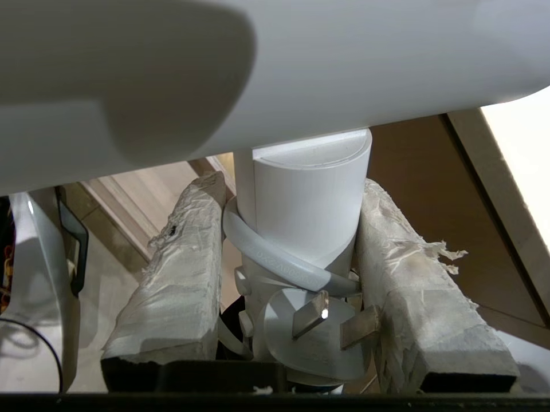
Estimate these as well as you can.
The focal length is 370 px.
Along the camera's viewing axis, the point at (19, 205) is 28 inches out.
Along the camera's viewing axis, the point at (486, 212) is 18 inches out.
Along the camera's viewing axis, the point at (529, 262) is 18 inches out.
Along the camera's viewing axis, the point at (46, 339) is 28 inches out.
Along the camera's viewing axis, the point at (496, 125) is 15 inches out.
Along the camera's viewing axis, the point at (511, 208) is 16 inches out.
